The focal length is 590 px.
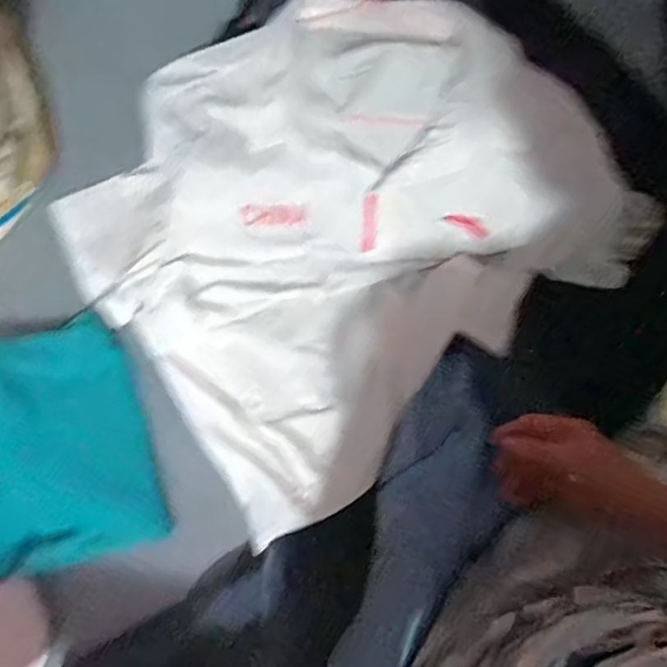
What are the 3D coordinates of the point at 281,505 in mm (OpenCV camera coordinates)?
(-45, 145, 485)

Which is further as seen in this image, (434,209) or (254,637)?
(434,209)

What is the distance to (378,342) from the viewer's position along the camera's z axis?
56.2 centimetres

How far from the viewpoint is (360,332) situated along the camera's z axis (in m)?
0.561

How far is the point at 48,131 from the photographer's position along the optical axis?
65.0 centimetres

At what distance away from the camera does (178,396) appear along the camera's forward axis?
540 millimetres

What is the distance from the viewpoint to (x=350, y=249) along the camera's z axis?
0.577 m

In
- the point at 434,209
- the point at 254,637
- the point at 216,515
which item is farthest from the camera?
the point at 434,209

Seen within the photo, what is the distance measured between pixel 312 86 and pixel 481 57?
0.152m

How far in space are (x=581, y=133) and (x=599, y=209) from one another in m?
0.068

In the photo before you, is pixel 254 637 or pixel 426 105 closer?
pixel 254 637

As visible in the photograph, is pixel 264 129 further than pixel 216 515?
Yes

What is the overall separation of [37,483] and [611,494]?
1.587 feet

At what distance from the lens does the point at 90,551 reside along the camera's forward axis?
1.594 ft

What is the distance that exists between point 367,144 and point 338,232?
3.23 inches

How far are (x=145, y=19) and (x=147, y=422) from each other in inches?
22.44

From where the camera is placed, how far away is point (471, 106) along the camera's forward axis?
1.714 feet

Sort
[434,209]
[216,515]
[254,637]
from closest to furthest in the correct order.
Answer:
[254,637], [216,515], [434,209]

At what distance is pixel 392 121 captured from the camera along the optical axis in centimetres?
54.7

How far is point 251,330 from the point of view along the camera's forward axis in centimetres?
54.3

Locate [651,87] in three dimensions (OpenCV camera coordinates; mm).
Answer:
(355, -274, 721)

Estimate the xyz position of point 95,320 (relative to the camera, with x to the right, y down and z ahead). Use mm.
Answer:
(-229, -12, 550)

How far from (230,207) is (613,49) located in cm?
47.3
